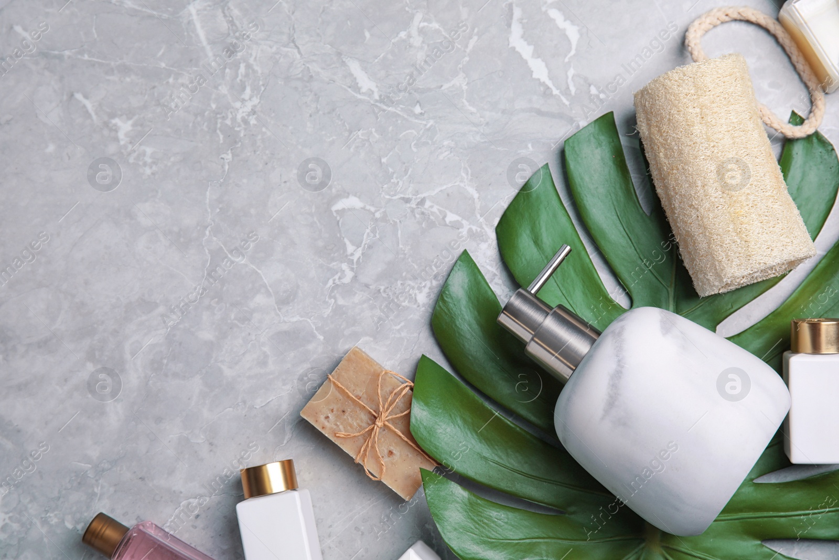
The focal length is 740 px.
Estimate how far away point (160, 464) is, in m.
0.42
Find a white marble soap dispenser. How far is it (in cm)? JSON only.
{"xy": [652, 404], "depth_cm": 33.6}
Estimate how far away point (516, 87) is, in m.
0.44
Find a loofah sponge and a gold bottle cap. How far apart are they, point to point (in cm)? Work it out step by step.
Loofah sponge: at (719, 176), depth ~ 37.6 cm
Gold bottle cap: at (268, 478), depth ~ 39.1 cm
Offset in the image plane ~ 28.1 cm
Depth offset = 39.1 - 37.6 = 1.5 cm
Straight-line distance = sqrt(offset in the image plane**2 + depth offset**2) = sqrt(28.1**2 + 1.5**2) = 28.1 cm
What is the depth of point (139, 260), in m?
0.43
